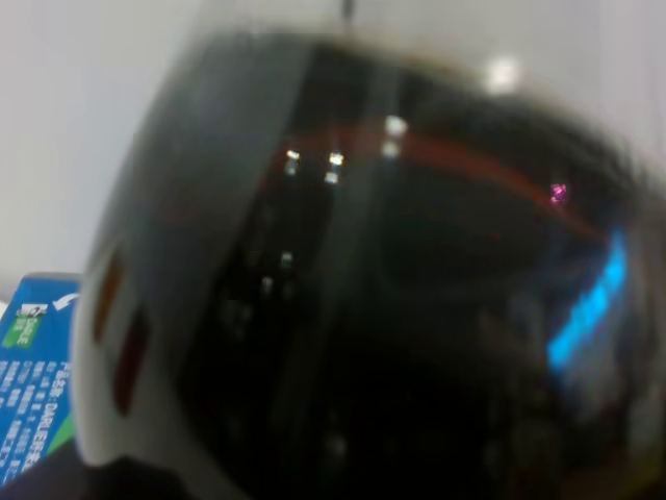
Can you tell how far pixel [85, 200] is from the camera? 0.240 metres
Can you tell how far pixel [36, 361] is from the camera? 0.188 metres
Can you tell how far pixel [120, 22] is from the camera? 0.198 metres
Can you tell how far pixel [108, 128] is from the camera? 0.220 metres
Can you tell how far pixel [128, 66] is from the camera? 0.205 metres
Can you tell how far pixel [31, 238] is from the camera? 0.261 metres
